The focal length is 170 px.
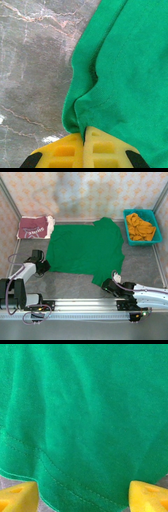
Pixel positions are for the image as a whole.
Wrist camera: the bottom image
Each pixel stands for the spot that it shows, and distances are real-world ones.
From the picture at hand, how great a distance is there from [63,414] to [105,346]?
1.85 inches

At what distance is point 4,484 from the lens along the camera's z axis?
5.49 inches

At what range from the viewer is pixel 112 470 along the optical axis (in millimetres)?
100

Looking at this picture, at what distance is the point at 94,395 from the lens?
10.0 centimetres

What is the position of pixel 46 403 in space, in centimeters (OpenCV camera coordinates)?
(-2.5, -1.6, 11.5)

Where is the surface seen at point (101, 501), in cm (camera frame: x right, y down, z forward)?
(1.0, 4.3, 10.2)

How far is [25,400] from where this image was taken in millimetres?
119

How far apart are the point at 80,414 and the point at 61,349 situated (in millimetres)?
43

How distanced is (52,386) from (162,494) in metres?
0.09

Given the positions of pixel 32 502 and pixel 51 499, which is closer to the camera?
pixel 32 502

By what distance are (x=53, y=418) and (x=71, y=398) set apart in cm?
1.8

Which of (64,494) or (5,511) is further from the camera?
(64,494)

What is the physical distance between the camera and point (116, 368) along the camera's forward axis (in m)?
0.10

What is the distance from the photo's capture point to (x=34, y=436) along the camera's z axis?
0.391 feet

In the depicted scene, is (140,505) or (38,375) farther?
(38,375)

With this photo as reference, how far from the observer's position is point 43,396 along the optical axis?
0.12m

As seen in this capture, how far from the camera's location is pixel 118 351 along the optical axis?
9.5cm

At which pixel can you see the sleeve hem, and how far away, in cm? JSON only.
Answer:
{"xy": [72, 492], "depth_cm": 10.6}
